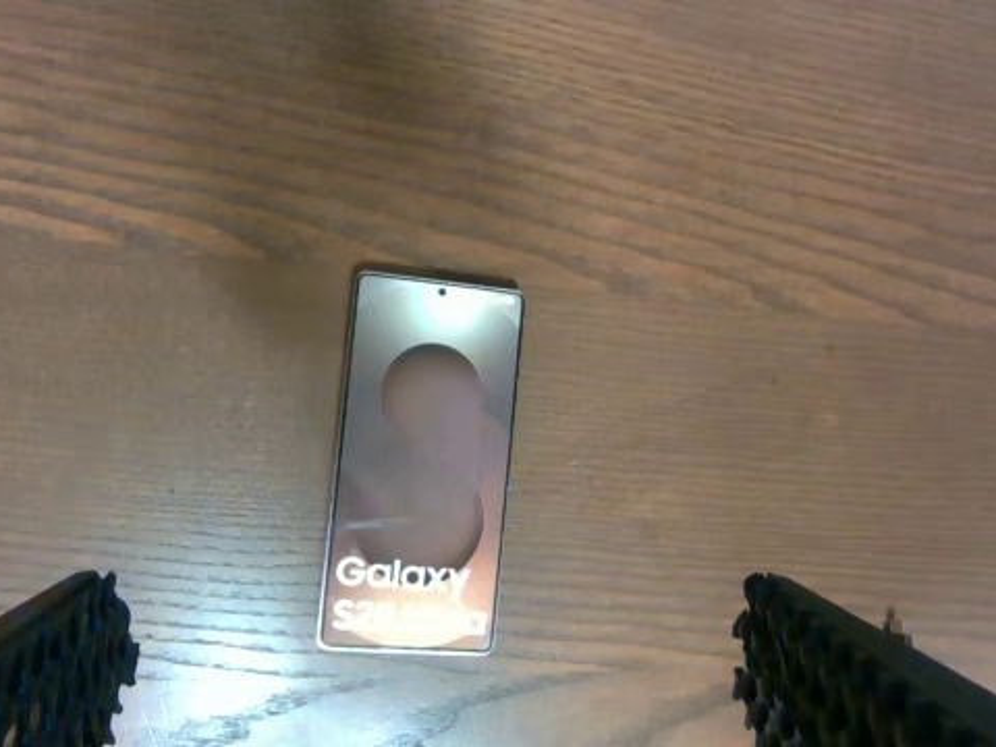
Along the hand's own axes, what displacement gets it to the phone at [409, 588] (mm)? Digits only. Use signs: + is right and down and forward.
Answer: [-15, 140, 151]
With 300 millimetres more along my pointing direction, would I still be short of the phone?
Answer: no
